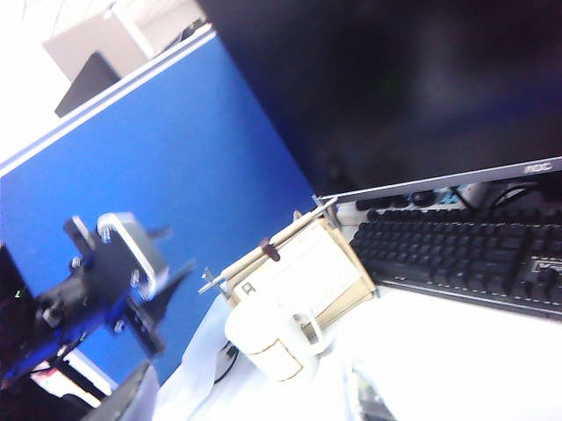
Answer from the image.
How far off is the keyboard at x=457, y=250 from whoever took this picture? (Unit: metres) 0.528 metres
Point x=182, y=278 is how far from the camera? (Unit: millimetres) 441 millimetres
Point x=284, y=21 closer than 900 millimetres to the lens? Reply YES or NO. YES
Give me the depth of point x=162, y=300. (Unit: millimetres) 410 millimetres
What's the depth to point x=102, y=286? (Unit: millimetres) 386 millimetres
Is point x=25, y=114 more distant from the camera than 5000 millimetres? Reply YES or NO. NO
